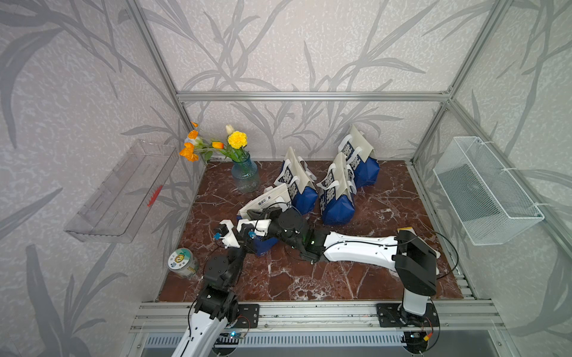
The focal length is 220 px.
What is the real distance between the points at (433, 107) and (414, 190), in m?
0.404
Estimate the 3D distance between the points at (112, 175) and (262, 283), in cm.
60.7
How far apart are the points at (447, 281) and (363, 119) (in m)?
0.766
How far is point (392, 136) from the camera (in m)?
1.168
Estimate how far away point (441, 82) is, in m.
0.936
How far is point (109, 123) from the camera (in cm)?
65.8
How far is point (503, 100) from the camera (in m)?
0.738
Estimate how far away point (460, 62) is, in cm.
87.1
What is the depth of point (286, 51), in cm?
84.3
